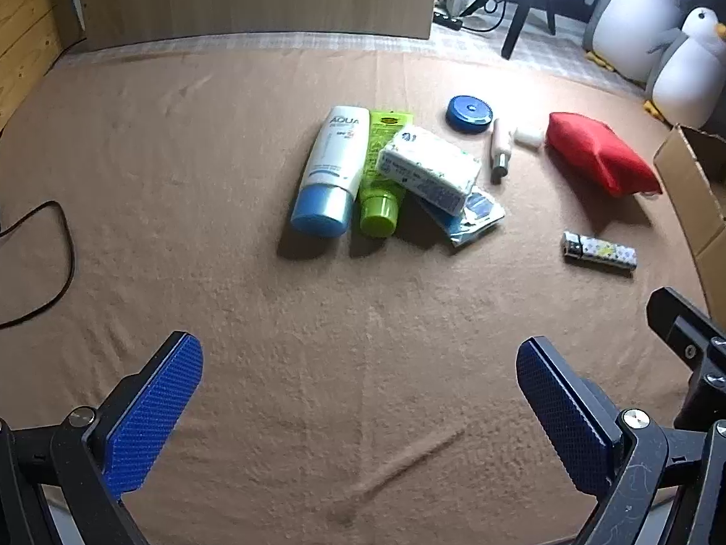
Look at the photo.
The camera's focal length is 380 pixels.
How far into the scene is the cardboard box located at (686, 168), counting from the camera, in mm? 316 mm
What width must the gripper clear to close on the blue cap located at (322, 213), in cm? 4.2 cm
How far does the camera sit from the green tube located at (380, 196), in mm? 291 mm
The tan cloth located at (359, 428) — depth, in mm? 217 mm
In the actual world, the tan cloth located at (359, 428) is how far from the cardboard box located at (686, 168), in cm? 43.2 cm
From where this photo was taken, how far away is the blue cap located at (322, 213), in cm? 27.6 cm
